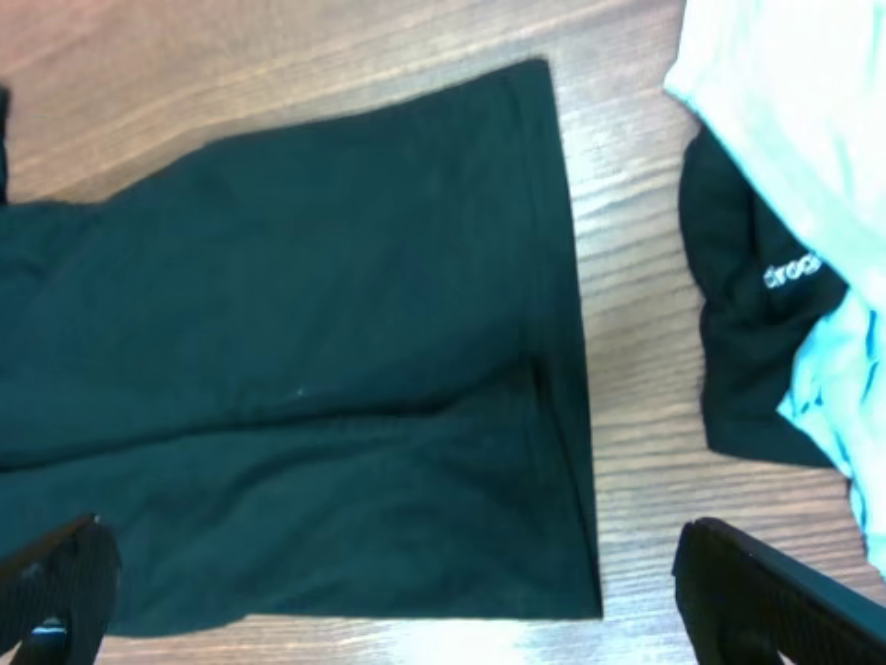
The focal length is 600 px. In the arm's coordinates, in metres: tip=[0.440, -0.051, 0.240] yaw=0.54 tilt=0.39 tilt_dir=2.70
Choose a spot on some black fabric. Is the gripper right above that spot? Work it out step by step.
Black fabric: pixel (766, 285)
Where the gripper would land: (494, 346)
Error right in the image ~ 0.129 m
Error up in the image ~ 0.037 m
Image right, in the arm's axes = (cos(yaw), sin(yaw)) = (cos(0.54), sin(0.54)) = (0.858, 0.514)
Image up, in the arm's axes = (-sin(yaw), cos(yaw)) = (-0.514, 0.858)
Move = error right * image right + error up * image up = 0.129 * (0.858, 0.514) + 0.037 * (-0.514, 0.858) = (0.092, 0.098) m
New position = tip + move = (0.440, -0.051) + (0.092, 0.098) = (0.532, 0.047) m
Distance to move = sqrt(0.092**2 + 0.098**2) = 0.134 m
Lined up (within 0.02 m)? 0.134 >= 0.02, so no
